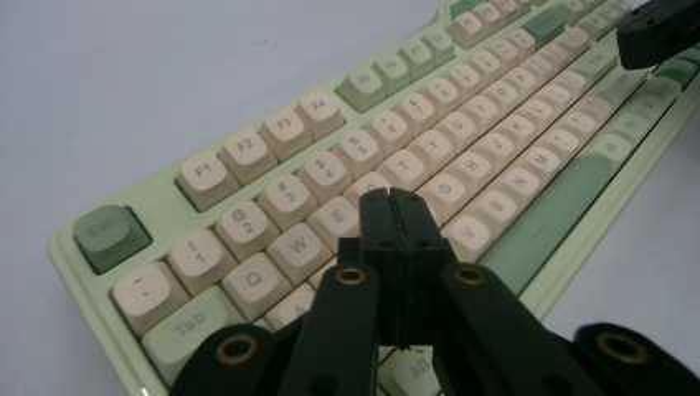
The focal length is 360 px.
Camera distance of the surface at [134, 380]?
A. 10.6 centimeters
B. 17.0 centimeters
A
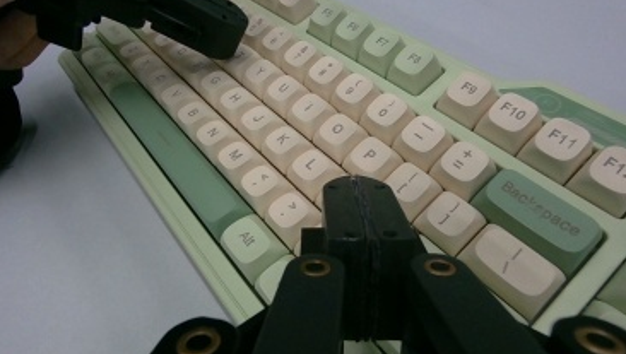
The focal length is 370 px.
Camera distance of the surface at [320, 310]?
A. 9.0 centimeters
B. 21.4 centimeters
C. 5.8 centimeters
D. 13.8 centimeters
C
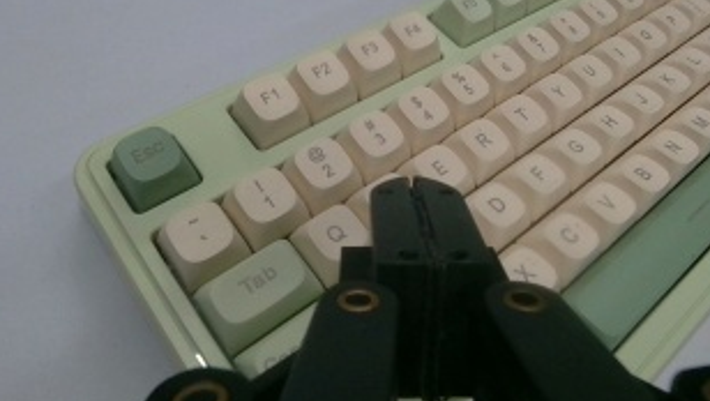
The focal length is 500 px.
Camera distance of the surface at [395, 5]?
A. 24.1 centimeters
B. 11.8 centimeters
A
